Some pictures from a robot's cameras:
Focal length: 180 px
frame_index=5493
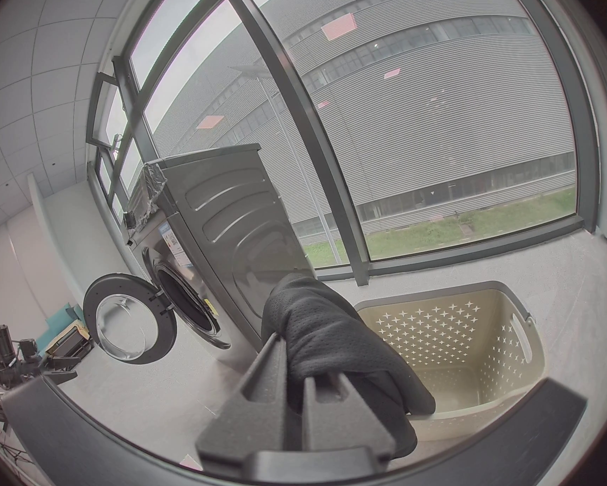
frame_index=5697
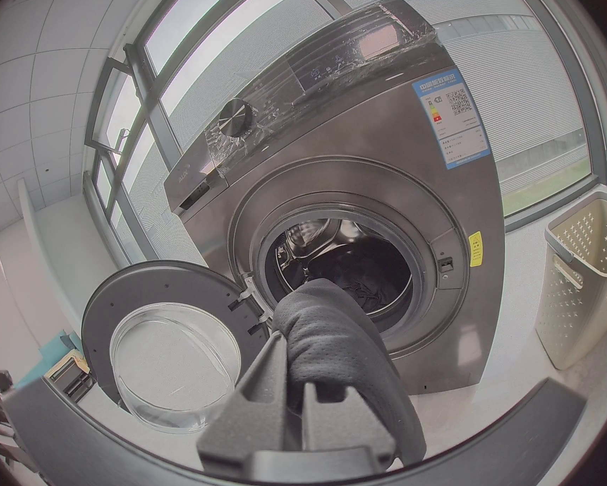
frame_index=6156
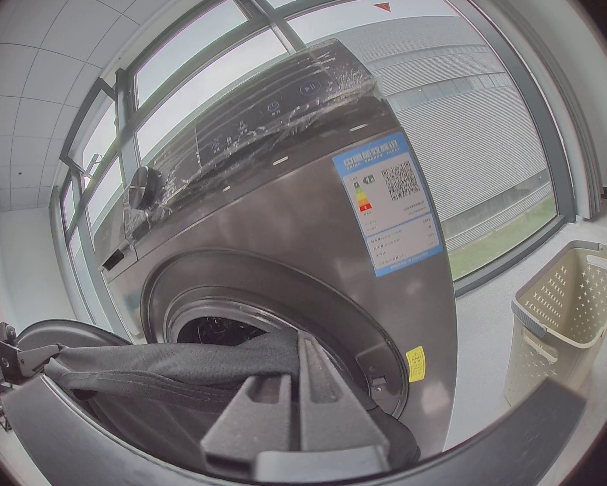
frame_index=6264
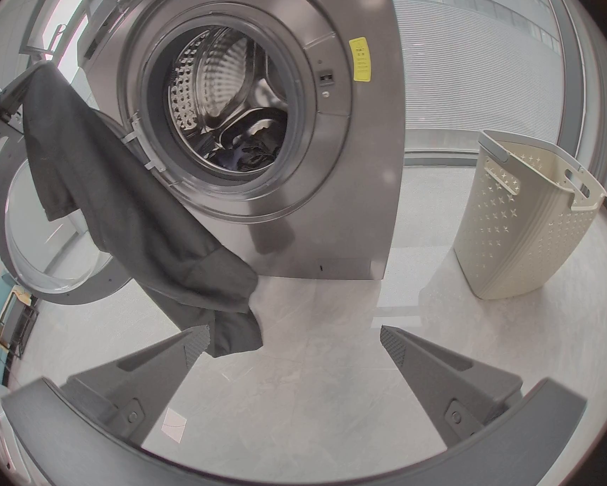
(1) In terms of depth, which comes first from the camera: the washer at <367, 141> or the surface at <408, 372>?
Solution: the surface at <408, 372>
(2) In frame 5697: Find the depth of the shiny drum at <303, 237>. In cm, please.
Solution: roughly 65.5 cm
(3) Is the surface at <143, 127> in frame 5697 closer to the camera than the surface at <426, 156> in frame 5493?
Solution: no
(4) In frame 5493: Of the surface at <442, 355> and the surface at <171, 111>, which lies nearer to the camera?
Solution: the surface at <442, 355>
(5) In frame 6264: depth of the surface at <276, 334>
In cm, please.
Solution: roughly 44.0 cm
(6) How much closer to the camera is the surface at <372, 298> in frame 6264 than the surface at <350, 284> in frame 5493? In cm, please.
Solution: 59.4 cm
